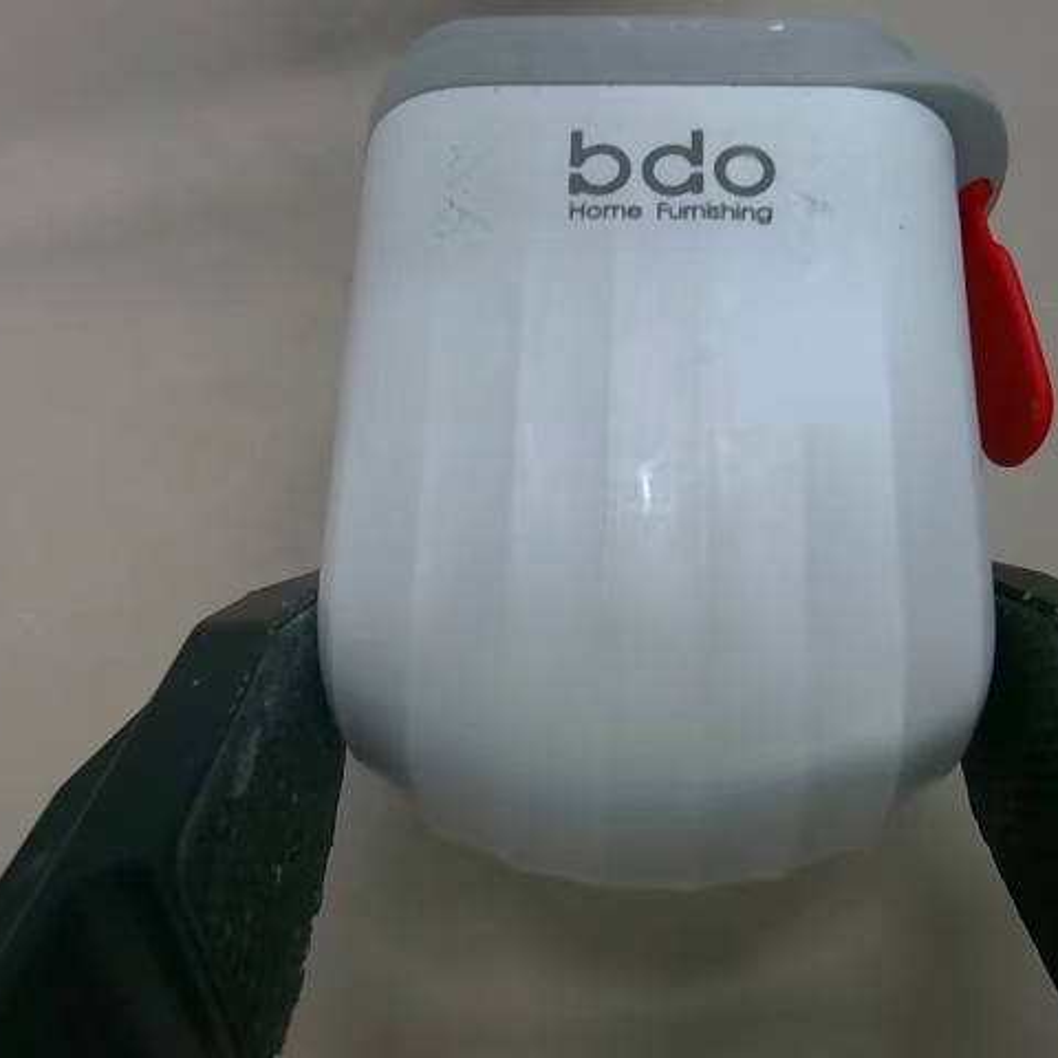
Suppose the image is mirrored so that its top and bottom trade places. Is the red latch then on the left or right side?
right

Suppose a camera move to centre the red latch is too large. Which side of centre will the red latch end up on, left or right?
left

